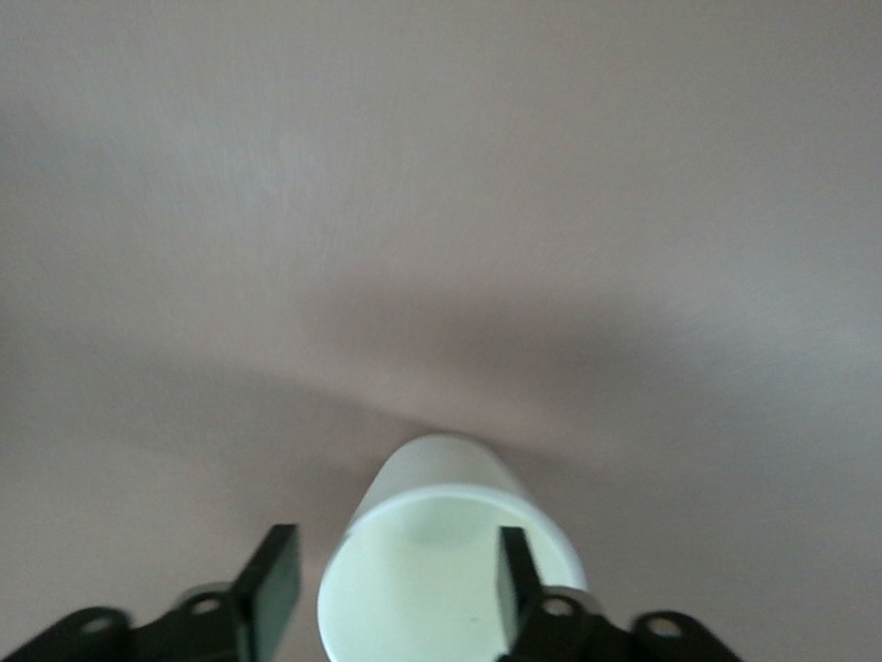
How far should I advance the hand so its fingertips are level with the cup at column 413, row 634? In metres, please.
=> 0.023
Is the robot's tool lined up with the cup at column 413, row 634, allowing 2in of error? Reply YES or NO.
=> YES
